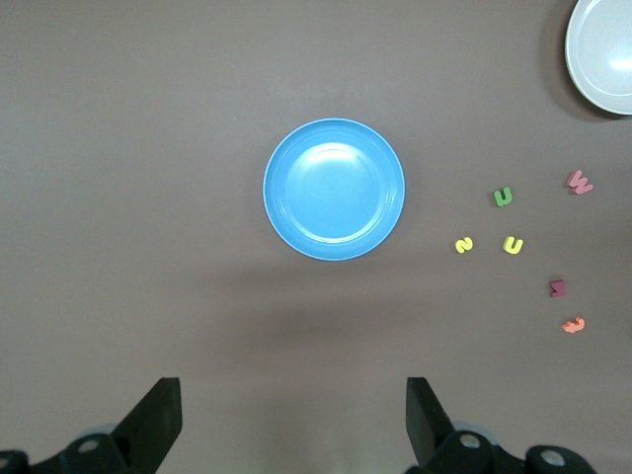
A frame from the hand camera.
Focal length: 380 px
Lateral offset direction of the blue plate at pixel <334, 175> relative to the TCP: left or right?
right

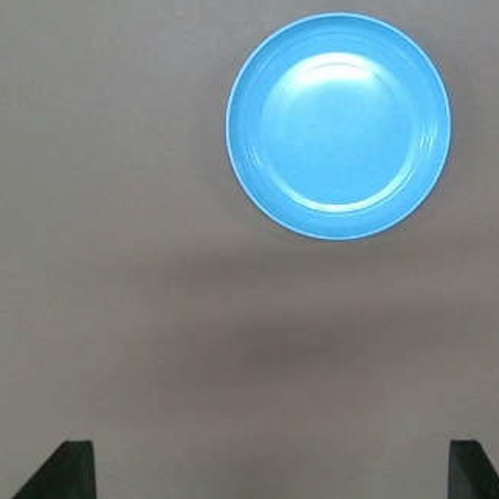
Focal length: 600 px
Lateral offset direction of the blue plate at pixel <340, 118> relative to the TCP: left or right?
right

